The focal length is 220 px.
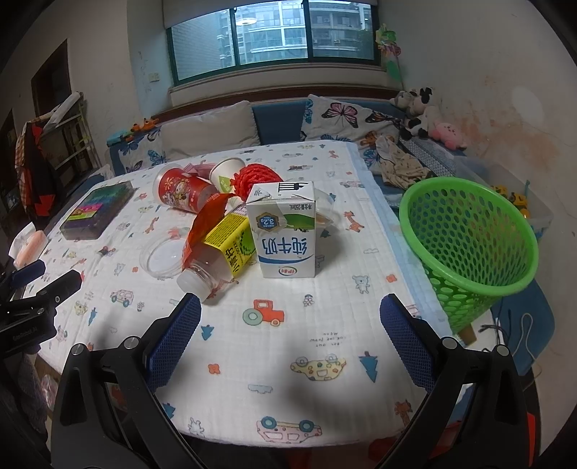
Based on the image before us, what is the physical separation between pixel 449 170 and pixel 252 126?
1.09 m

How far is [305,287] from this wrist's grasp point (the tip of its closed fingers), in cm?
12.7

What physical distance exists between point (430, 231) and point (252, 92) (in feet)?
4.99

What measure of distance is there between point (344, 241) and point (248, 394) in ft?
0.75

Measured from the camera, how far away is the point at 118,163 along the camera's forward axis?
126.0 cm

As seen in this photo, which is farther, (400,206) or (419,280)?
(400,206)

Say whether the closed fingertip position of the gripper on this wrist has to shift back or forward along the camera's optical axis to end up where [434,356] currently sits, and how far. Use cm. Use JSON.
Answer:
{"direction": "back", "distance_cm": 7.2}

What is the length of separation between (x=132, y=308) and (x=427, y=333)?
32.3 centimetres

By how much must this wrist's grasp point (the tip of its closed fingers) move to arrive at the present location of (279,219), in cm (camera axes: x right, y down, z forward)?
(-1.1, -4.9, 8.0)

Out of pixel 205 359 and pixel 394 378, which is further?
pixel 205 359

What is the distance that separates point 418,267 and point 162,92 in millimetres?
2264

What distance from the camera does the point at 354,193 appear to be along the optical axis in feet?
1.30

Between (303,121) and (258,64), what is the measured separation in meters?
1.07

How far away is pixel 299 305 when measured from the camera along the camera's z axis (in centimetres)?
23.5

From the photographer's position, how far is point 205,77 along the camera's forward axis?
5.375 ft

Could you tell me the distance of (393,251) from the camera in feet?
0.92

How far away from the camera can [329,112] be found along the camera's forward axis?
1.12 metres

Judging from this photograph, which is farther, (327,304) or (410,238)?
(410,238)

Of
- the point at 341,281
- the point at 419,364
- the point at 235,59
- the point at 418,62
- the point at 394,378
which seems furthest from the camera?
the point at 235,59

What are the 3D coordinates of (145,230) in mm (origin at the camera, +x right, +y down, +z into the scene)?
(-284, -4, 371)

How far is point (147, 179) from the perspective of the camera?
0.58 meters

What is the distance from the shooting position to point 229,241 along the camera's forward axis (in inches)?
9.72

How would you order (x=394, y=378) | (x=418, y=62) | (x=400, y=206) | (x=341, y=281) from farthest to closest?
(x=418, y=62) > (x=400, y=206) > (x=341, y=281) > (x=394, y=378)

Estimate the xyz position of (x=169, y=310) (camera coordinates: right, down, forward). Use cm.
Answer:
(-15.0, 9.7, 23.5)

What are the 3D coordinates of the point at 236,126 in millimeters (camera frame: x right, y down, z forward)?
(-311, -609, 1147)

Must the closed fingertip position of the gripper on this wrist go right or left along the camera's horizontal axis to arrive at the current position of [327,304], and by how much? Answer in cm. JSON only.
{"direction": "right", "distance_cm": 3.9}

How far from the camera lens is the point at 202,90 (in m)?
1.64
